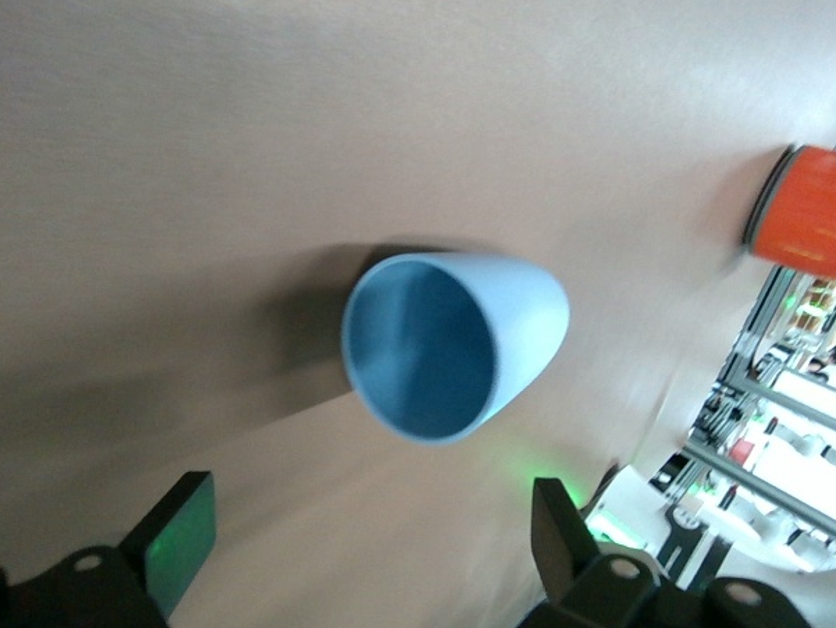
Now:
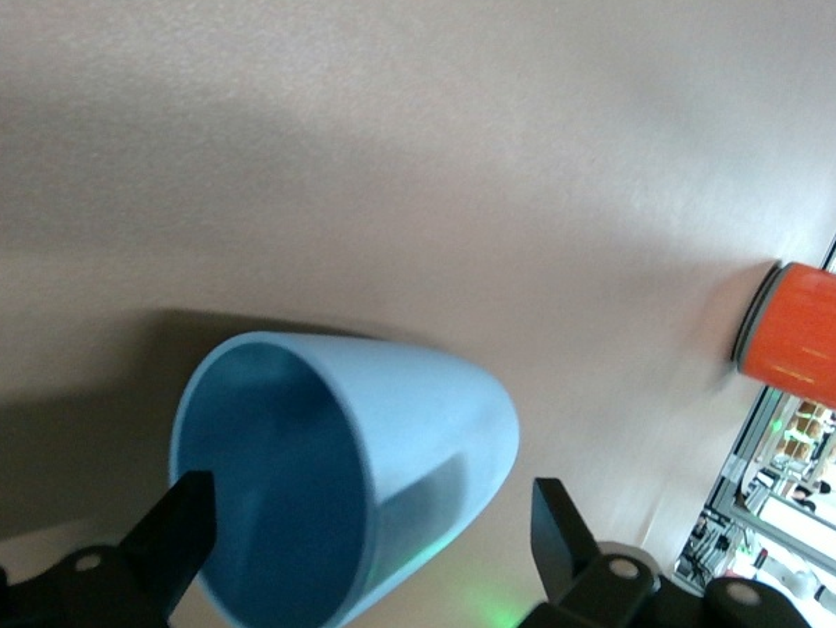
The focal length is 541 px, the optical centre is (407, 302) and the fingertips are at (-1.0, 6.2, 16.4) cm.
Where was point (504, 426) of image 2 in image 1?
[556, 312]
